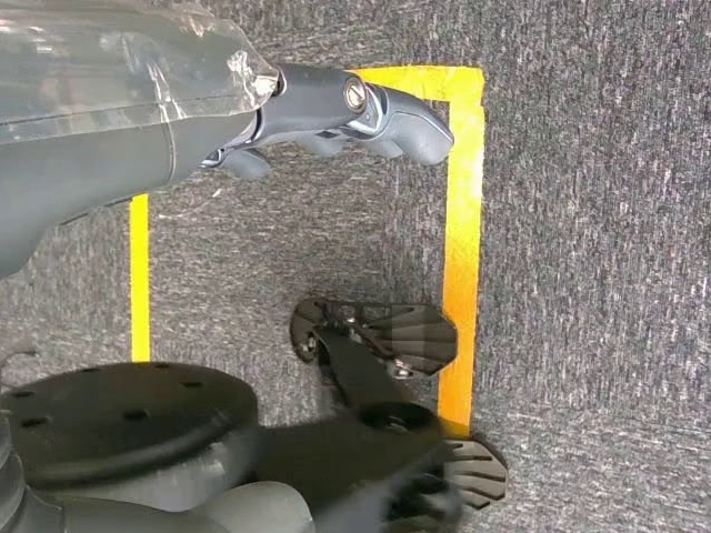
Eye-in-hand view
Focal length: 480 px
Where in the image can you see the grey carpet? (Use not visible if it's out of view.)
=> (628, 222)
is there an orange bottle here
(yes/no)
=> No.
